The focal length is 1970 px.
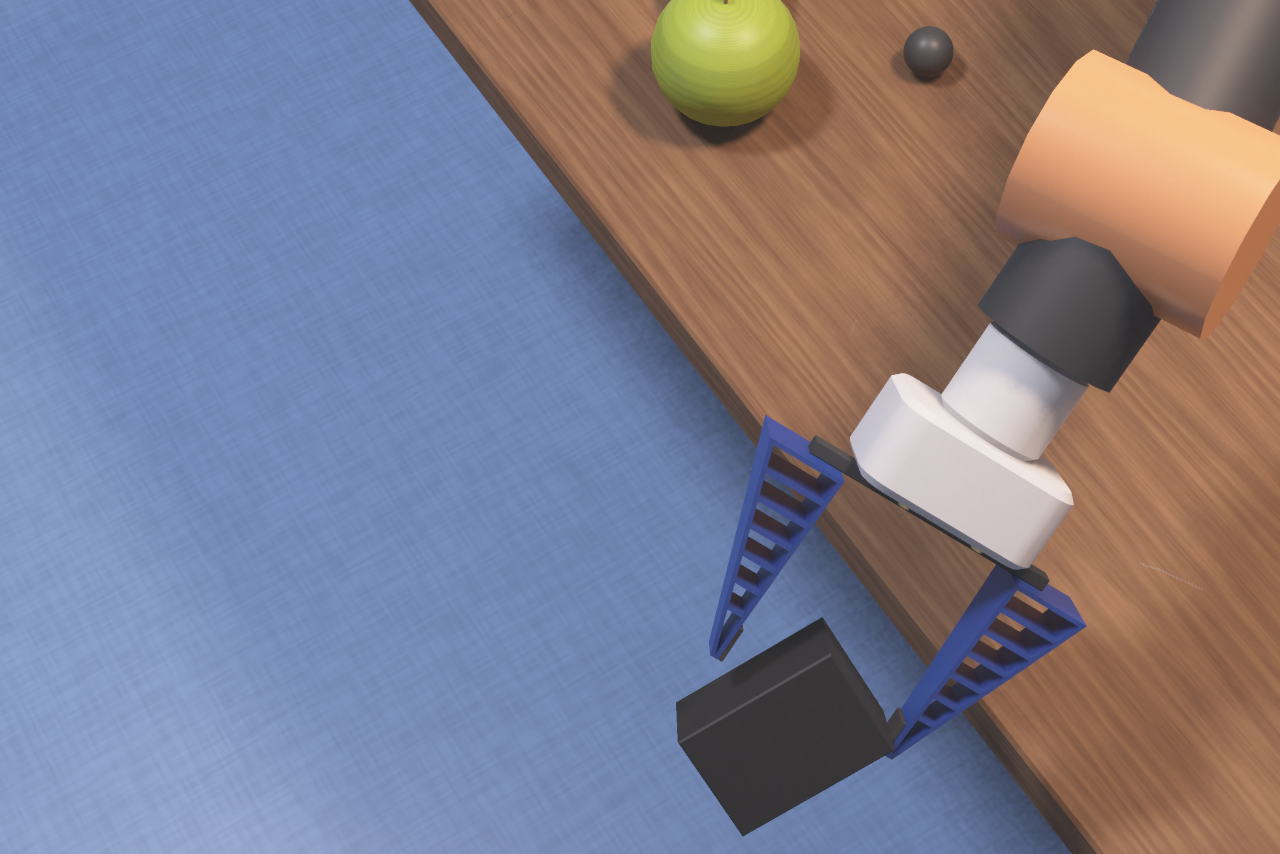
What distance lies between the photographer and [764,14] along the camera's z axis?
103.3 cm

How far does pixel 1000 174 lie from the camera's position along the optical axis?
1.060 m

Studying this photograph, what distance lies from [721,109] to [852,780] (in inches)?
27.65

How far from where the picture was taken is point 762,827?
1550 millimetres

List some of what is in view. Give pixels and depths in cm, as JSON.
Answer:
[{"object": "ball", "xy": [928, 51], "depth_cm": 107.6}]

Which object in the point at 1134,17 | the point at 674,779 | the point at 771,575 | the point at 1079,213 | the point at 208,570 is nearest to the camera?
the point at 1079,213

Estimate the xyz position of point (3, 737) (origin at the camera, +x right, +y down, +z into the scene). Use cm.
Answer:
(-52.0, 25.4, 161.1)

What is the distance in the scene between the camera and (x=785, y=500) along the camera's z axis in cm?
78.4

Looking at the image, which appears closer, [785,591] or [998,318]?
[998,318]

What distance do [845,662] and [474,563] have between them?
0.908 metres

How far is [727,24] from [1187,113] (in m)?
0.357

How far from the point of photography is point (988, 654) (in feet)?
2.623

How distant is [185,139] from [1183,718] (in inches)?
52.22

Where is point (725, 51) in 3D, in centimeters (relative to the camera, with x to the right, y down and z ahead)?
(4.4, -19.5, 102.5)

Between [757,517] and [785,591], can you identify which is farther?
[785,591]

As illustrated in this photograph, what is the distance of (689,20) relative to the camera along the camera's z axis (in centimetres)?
103.2

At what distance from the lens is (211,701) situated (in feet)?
5.321

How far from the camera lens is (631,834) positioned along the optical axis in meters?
1.550
